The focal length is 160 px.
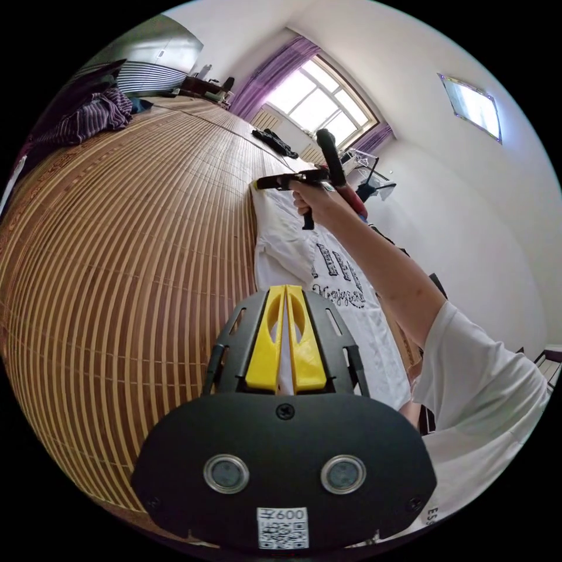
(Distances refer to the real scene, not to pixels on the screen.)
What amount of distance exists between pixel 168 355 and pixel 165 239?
0.224m

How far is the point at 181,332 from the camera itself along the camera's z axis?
0.231m

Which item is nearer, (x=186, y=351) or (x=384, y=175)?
(x=186, y=351)

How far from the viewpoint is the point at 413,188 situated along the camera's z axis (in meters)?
3.738

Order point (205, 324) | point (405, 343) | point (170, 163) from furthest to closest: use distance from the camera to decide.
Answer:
1. point (405, 343)
2. point (170, 163)
3. point (205, 324)

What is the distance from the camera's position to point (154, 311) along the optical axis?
0.694ft

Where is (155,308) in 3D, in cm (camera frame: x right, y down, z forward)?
(-20.4, 3.5, 21.4)

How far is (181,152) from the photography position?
0.428 metres

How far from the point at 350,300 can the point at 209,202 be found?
0.655 meters

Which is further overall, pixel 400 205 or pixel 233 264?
pixel 400 205

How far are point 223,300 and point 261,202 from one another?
442 mm

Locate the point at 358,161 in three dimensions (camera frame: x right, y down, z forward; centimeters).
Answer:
(223.3, -375.0, 385.6)

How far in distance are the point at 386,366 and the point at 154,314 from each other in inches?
35.23

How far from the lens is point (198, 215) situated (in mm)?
368

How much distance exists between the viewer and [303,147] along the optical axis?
4752 mm

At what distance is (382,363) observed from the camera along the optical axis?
63.8 centimetres

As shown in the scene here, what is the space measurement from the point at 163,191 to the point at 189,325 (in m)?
0.345

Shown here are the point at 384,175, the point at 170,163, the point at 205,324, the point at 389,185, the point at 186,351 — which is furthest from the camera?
the point at 384,175

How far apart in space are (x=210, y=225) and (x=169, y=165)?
283 mm

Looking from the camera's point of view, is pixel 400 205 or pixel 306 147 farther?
pixel 306 147

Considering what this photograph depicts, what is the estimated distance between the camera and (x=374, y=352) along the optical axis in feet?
2.065

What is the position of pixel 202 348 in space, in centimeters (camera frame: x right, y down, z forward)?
(-13.5, 10.2, 24.4)

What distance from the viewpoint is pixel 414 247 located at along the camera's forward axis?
3.622 m
